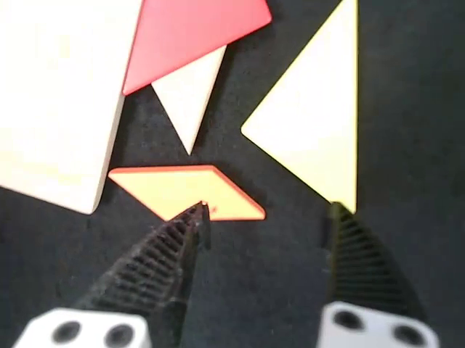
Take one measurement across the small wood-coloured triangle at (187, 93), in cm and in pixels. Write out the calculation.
Actual size ≈ 2.4 cm
Endpoints: (153, 82), (208, 100)
Size in pixels = √((208 - 153)² + (100 - 82)²) = 58 px
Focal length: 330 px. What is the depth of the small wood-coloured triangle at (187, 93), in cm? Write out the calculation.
Distance = focal length · actual size / size in pixels = 330 · 2.4 / 58 = 13.7 cm
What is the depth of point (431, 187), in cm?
15.5
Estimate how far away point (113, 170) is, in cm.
15.4
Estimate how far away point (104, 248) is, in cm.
17.0
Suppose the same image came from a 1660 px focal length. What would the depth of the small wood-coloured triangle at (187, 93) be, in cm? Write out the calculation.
Distance = focal length · actual size / size in pixels = 1660 · 2.4 / 58 = 68.7 cm
